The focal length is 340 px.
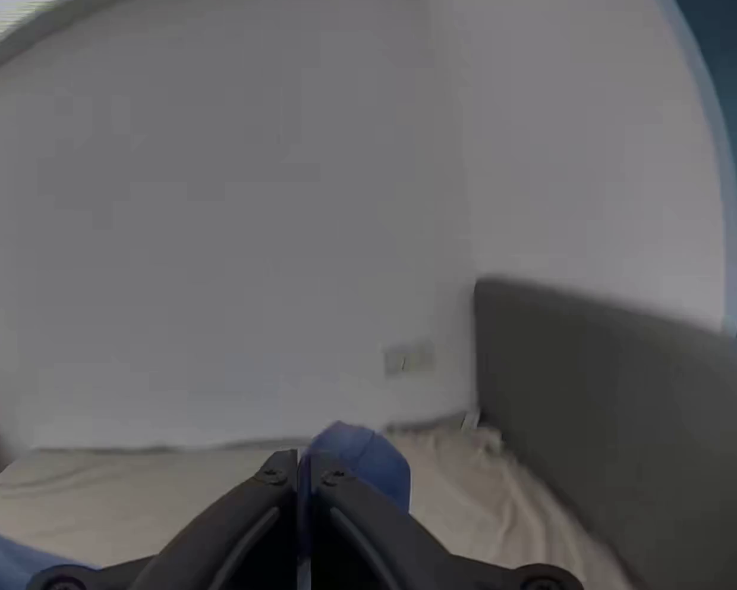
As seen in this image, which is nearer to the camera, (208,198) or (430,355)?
(208,198)

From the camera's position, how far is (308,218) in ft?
3.370

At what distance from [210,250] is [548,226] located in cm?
97.5

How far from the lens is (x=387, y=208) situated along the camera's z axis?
1.071m

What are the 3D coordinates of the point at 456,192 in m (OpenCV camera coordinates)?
(0.305, -0.345, 1.108)

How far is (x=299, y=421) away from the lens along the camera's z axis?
3.647 ft

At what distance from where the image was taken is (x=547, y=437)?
0.744 metres

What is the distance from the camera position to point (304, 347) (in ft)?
3.538

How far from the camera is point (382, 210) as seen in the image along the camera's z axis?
1.068m

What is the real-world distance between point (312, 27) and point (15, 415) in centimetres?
205.7

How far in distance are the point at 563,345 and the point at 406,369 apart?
580 mm

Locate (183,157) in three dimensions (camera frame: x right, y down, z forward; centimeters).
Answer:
(-57.5, -45.9, 92.3)

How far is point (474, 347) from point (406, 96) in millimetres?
898

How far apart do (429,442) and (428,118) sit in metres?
1.077

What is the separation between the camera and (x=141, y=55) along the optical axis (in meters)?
0.831

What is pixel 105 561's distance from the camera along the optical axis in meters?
0.472

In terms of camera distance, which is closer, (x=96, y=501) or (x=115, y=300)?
(x=96, y=501)

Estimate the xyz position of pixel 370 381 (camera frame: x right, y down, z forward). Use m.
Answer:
(0.012, 0.294, 1.136)

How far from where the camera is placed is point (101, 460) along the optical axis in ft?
2.986

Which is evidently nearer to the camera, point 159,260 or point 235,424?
point 159,260

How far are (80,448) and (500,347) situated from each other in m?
1.665
